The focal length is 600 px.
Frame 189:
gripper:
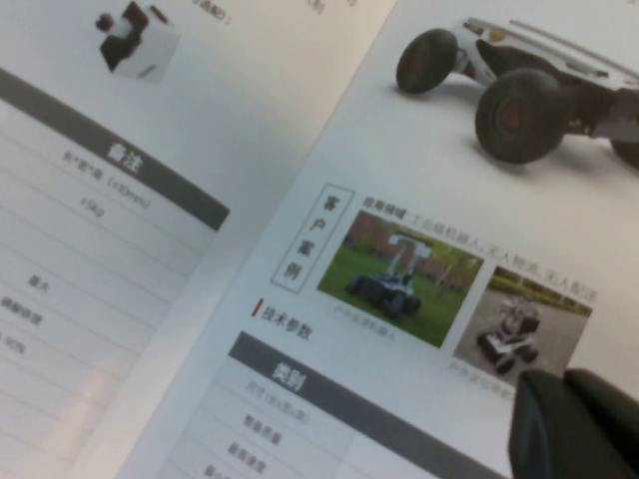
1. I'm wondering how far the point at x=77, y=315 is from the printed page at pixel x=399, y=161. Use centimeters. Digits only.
9.9
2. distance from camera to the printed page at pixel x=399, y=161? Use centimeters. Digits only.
17.5
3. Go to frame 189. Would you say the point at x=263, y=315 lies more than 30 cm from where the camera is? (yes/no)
no
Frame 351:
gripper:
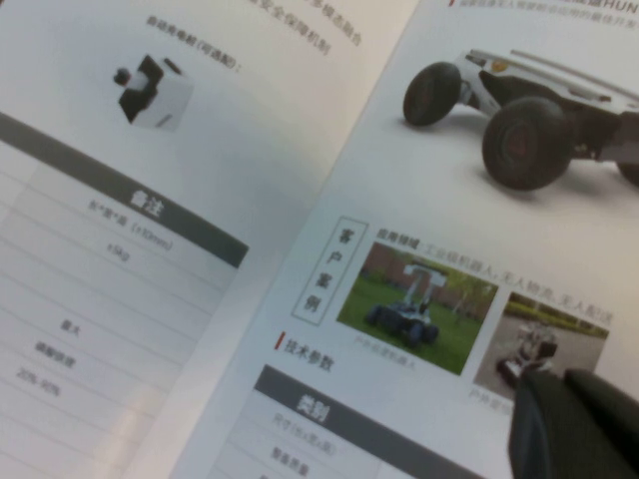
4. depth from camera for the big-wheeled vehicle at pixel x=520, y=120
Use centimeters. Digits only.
17.8
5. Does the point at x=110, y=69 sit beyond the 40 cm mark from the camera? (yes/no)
no
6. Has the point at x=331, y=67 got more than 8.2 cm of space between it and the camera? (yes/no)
yes
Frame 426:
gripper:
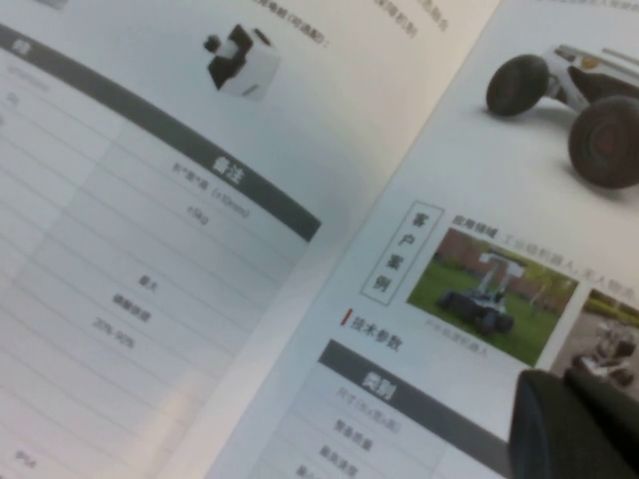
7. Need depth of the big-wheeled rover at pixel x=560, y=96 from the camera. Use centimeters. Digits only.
18.3
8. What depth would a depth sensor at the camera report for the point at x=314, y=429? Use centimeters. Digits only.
16.7
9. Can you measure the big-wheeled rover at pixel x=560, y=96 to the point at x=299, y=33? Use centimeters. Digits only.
8.1
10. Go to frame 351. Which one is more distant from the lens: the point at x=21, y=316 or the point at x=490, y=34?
point at x=490, y=34
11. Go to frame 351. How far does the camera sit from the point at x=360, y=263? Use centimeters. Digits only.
17.7
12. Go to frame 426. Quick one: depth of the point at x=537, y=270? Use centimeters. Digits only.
16.5
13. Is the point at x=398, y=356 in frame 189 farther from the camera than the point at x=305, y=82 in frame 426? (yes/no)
no
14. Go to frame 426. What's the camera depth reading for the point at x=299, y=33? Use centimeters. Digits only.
18.3
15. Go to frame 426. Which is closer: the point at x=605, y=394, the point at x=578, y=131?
point at x=605, y=394
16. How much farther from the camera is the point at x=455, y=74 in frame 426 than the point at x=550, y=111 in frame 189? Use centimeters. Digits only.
3.1
